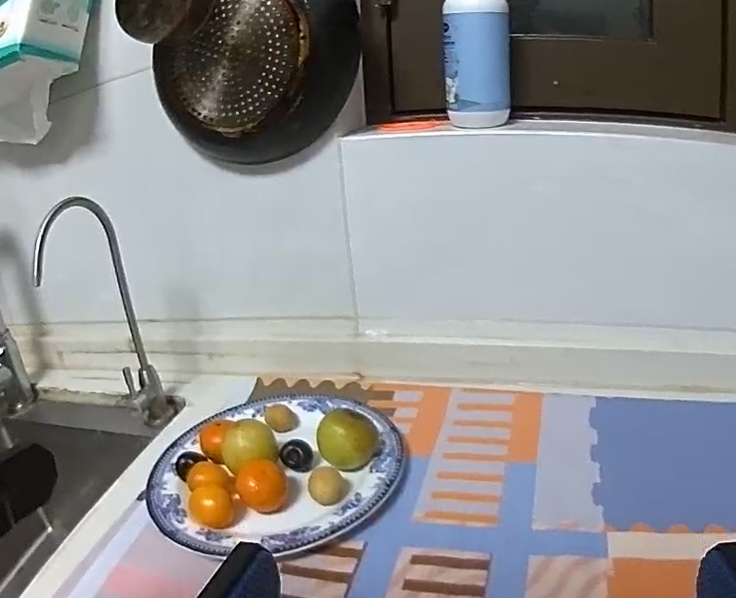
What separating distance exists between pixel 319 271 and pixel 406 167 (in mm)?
141

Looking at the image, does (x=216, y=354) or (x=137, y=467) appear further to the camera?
(x=216, y=354)

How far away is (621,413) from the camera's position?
468 mm

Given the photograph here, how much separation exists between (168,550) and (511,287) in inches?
15.02

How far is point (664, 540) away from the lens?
12.62 inches

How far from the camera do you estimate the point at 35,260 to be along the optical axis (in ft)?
1.414

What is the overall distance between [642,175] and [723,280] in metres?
0.130

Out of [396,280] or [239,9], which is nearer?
[239,9]

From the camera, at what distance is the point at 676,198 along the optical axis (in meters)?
0.454

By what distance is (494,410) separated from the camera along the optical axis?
19.73 inches

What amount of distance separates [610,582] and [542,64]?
46.5 centimetres

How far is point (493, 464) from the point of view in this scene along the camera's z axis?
16.98 inches

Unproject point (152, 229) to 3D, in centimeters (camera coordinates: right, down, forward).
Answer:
(-25.3, -8.5, 63.5)

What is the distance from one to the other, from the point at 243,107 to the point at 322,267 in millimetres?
183

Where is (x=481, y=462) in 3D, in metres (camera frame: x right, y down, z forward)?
(0.089, 0.130, 0.436)

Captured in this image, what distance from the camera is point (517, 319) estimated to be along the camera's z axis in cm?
54.4

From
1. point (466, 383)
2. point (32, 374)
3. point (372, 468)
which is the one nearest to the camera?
point (372, 468)

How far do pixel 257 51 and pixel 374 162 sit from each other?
0.505ft

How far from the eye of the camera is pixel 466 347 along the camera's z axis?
0.554 meters

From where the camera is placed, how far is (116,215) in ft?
2.114

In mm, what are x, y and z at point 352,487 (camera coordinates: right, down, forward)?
(-14, 142, 421)

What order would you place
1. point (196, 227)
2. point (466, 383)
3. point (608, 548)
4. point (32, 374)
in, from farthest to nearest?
1. point (32, 374)
2. point (196, 227)
3. point (466, 383)
4. point (608, 548)

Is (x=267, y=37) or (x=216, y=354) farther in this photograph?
(x=216, y=354)
